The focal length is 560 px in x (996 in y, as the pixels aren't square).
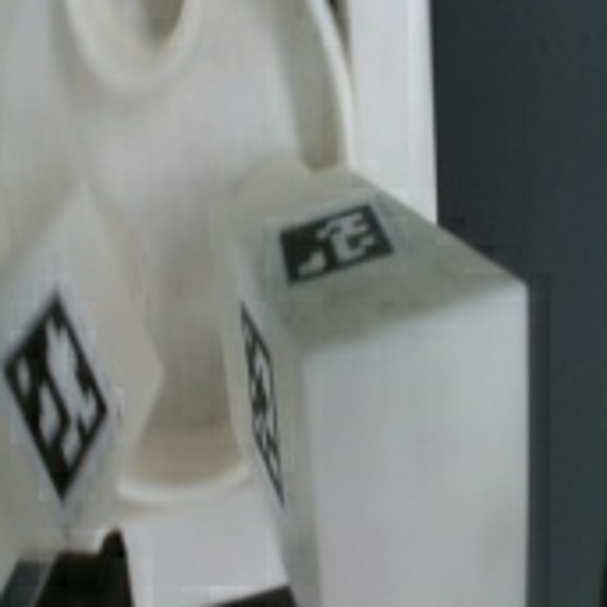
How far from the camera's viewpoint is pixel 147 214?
0.171 meters

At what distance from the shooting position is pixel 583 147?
0.184 meters

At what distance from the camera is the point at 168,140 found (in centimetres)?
16.8

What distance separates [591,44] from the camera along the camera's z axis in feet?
0.584

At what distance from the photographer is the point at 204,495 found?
0.533 feet

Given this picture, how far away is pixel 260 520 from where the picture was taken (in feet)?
0.552

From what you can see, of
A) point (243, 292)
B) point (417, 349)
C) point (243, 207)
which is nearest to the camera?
point (417, 349)

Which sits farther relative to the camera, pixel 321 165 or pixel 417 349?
pixel 321 165

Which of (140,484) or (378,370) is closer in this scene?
(378,370)

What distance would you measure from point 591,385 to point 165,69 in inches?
6.27

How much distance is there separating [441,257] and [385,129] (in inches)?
2.18

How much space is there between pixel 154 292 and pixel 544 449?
0.142 meters

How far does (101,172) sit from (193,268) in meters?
0.031

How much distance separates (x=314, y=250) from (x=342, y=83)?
42mm

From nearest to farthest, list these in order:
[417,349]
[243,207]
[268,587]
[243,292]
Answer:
[417,349] < [243,292] < [243,207] < [268,587]

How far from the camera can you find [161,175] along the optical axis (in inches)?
6.67

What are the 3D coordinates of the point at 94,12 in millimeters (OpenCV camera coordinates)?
(-57, -45, 155)

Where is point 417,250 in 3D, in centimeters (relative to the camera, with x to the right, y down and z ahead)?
(2.1, -0.5, 10.1)

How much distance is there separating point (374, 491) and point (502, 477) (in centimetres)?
2.1

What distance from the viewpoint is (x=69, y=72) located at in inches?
6.33

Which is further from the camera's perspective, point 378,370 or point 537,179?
point 537,179

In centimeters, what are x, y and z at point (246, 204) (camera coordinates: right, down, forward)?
(-1.5, -1.5, 14.8)

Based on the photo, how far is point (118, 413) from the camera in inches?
5.55
